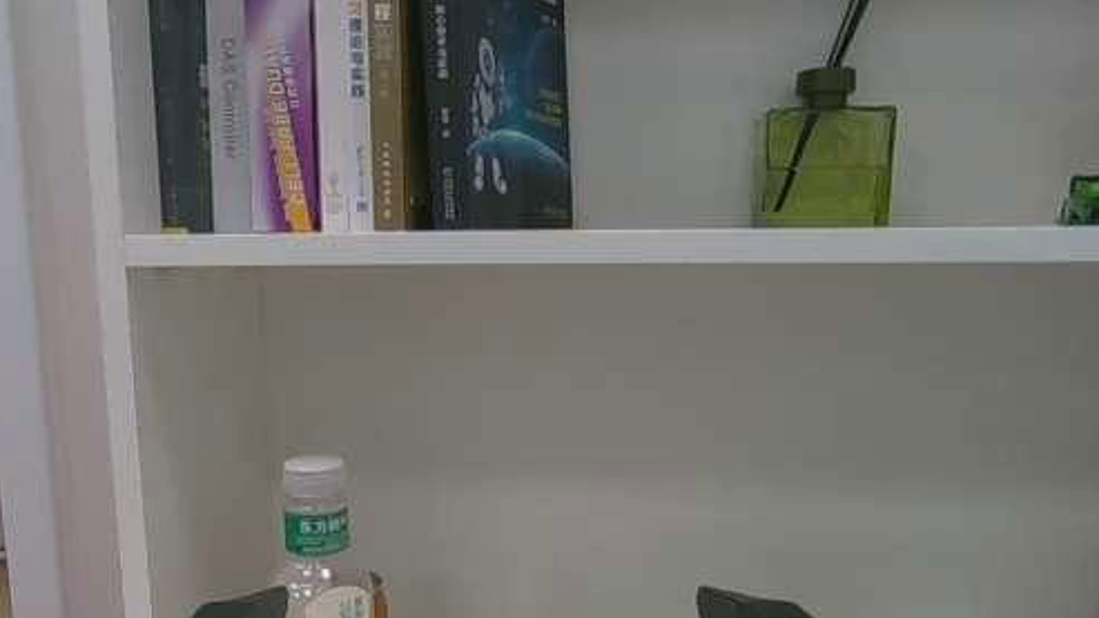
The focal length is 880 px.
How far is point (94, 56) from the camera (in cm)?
48.2
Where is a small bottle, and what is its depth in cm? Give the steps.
Location: (830, 150)
Endpoints: (768, 145), (892, 151)
Size in pixels = sqrt((892 - 768)^2 + (151 - 145)^2) = 124 px
True size ≈ 8.8 cm
Depth = focal length * true size / size in pixels = 880 * 8.8 / 124 = 62.5 cm
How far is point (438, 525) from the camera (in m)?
0.765
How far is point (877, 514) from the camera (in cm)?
71.9
